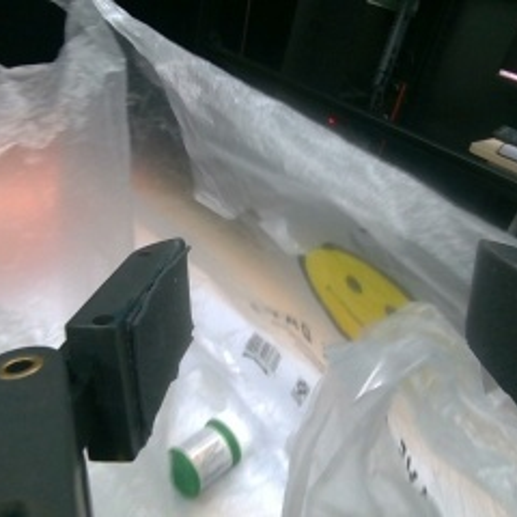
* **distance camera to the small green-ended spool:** 13 inches
